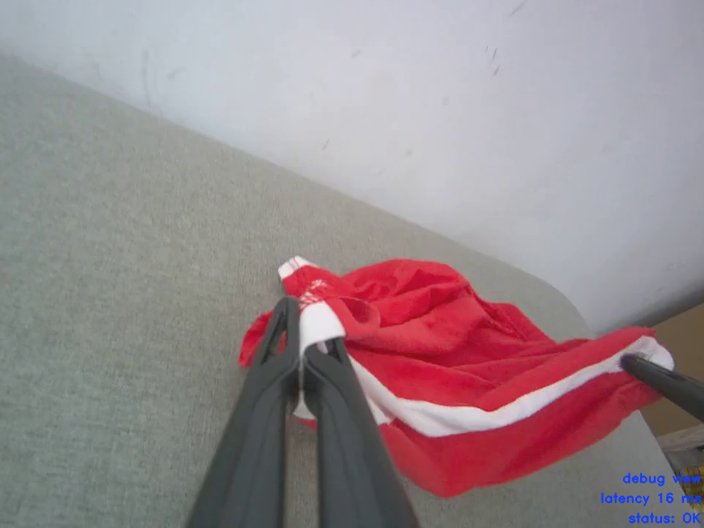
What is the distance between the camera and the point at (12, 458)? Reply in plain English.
It's roughly 14.4 cm from the lens.
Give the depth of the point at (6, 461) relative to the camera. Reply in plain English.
Approximately 14.2 cm.
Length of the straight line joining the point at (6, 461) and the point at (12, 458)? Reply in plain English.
Just about 0.2 cm.
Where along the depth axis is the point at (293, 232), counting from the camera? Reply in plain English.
Roughly 33.9 cm from the viewpoint.
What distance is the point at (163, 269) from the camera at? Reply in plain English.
About 23.5 cm from the camera.
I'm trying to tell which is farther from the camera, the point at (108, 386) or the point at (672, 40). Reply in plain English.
It would be the point at (672, 40).
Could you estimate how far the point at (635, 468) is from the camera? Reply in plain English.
Close to 45.1 cm.
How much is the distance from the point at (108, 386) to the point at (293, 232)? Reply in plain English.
They're about 20.0 cm apart.
